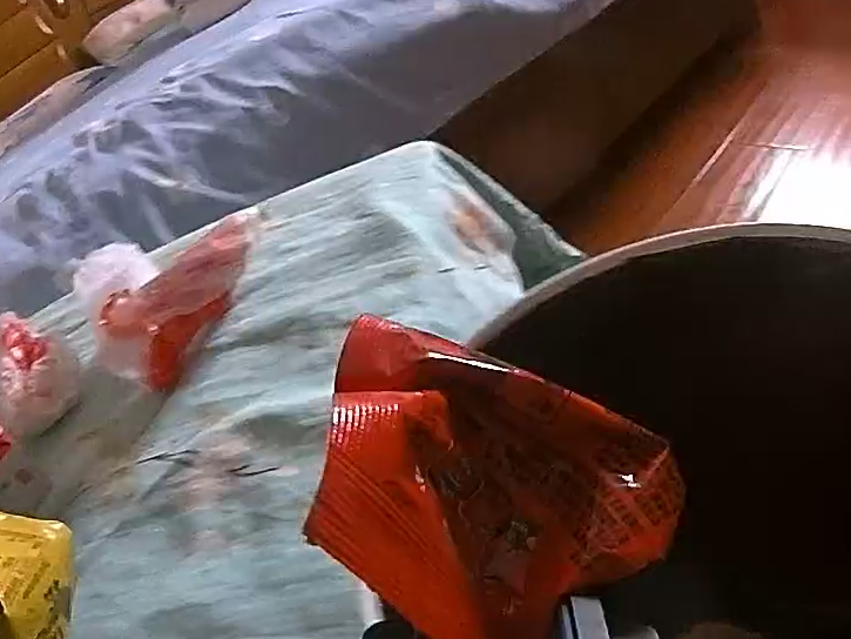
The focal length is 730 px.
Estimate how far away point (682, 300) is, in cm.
24.0
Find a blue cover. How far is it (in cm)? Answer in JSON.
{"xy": [365, 53], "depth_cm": 80.6}
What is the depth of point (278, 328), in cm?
34.6
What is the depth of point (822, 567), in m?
0.244
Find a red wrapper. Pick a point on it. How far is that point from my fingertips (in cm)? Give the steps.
Where the fingertips would meet: pixel (508, 573), depth ≈ 12.9 cm
Red wrapper: pixel (475, 488), depth ≈ 10.6 cm
Forward = object depth − fingertip depth = 10.6 − 12.9 = -2.3 cm
Right of the fingertips ≈ -0.5 cm
Down from the fingertips ≈ -2.0 cm
Straight-line distance = √(forward² + right² + down²) = √((-2.3)² + (-0.5)² + (-2.0)²) = 3.1 cm
